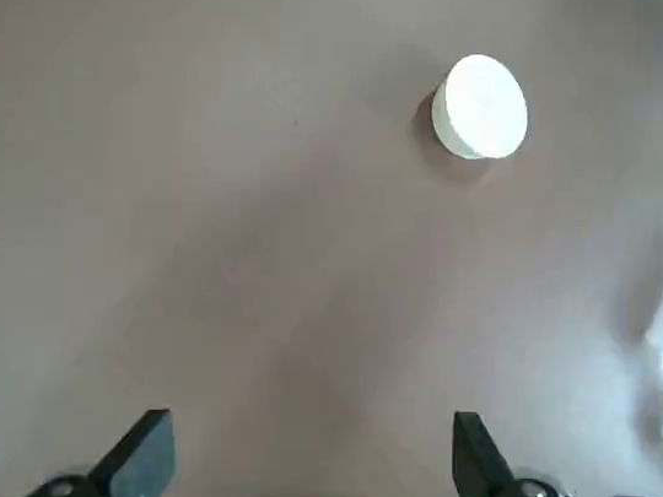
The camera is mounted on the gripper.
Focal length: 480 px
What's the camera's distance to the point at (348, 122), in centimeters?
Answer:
52.2 centimeters
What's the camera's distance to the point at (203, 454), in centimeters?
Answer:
41.8 centimeters
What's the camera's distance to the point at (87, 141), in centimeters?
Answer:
41.5 centimeters
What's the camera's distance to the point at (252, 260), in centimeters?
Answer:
45.9 centimeters
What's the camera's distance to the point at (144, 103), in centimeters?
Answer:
43.8 centimeters
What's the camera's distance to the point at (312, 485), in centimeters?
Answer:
45.3 centimeters
